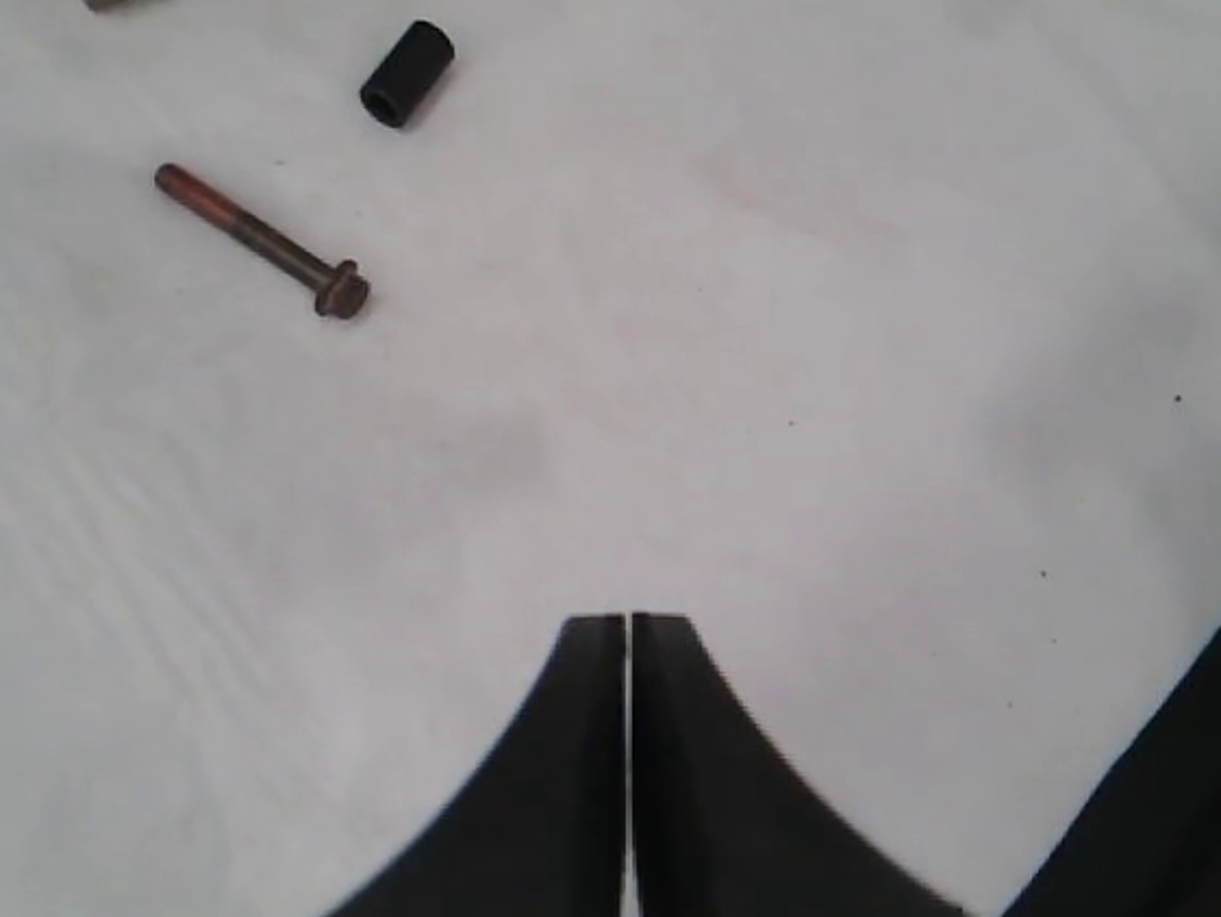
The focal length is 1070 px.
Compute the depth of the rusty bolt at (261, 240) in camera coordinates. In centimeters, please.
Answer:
approximately 34.5 centimeters
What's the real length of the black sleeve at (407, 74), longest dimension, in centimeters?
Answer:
approximately 3.8 centimeters
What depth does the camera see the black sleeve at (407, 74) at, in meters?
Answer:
approximately 0.370 meters
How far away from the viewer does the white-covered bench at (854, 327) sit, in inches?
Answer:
approximately 16.1 inches
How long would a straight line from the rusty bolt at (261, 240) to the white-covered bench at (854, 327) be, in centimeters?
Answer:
approximately 21.5 centimeters
